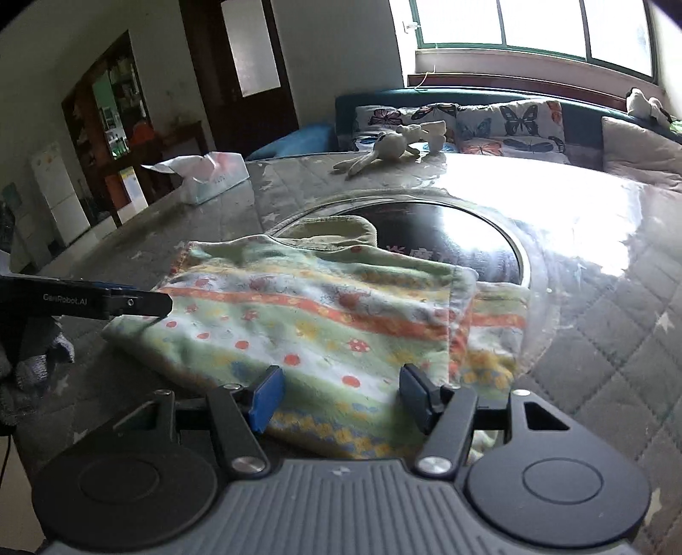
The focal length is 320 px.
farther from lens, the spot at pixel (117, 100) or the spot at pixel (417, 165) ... The spot at pixel (117, 100).
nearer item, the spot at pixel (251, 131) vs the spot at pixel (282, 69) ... The spot at pixel (282, 69).
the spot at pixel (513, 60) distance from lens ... 151 cm.
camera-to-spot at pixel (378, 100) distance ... 156 cm.
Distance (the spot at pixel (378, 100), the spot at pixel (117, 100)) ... 305 cm.
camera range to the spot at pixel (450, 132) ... 142 cm.
